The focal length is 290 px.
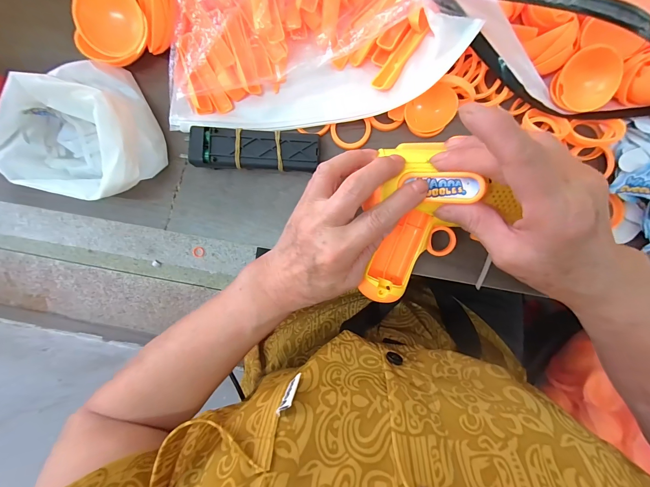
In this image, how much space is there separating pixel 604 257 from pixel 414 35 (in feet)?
0.674

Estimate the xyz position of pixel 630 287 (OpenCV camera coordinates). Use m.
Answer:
(0.176, 0.025, 0.169)

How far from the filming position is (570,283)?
16.3cm

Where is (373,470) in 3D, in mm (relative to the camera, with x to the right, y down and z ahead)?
(24, 112, 144)

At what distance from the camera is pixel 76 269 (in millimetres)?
1094

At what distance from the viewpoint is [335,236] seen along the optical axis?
0.618ft

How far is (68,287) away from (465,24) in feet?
4.661

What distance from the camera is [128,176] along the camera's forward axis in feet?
0.774

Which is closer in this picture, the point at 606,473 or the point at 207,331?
the point at 606,473

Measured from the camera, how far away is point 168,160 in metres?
0.268

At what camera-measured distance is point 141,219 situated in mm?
269

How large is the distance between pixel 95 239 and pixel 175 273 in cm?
34.2

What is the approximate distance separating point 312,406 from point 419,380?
0.077 metres

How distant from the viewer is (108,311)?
1131mm

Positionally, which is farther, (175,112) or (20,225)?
(20,225)

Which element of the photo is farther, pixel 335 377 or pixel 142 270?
pixel 142 270

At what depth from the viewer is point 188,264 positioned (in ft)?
3.450

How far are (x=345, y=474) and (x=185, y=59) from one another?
0.309m

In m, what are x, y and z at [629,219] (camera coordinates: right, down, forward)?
(0.252, -0.020, 0.242)

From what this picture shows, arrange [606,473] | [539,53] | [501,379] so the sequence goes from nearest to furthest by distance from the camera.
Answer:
[606,473] → [501,379] → [539,53]

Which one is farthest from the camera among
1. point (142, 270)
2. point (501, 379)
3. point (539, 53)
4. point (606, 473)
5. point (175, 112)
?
point (142, 270)

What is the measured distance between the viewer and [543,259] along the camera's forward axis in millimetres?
162

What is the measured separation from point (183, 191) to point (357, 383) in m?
0.221
